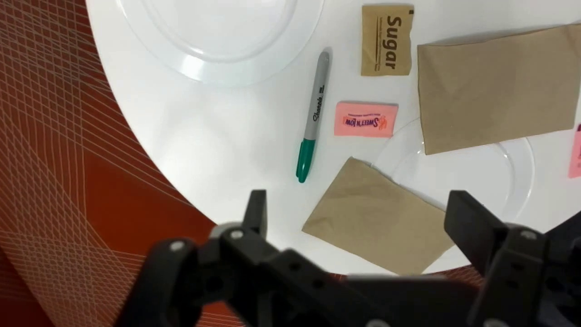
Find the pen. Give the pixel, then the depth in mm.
(314, 116), 336 mm

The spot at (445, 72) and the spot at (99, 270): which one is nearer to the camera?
the spot at (445, 72)

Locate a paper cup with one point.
No paper cup in view, so I can't say.

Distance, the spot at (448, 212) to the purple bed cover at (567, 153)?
I can't tell, because I don't see any purple bed cover.

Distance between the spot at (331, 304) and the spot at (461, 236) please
95 mm

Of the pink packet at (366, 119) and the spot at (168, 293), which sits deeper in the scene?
the pink packet at (366, 119)

